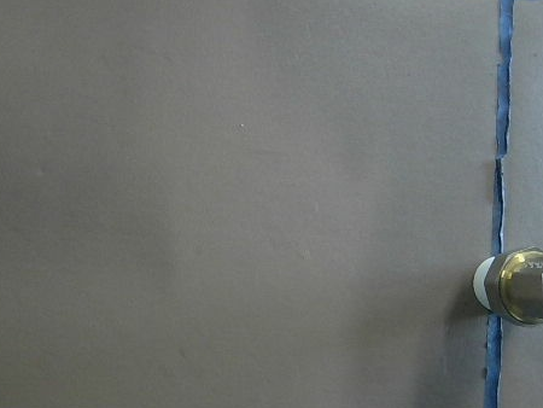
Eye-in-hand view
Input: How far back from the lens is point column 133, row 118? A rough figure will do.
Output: ~307 mm
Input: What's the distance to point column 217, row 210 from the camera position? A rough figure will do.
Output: ~309 mm
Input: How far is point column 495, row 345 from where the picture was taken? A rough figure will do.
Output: ~327 mm
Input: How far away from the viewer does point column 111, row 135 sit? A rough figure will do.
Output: ~304 mm
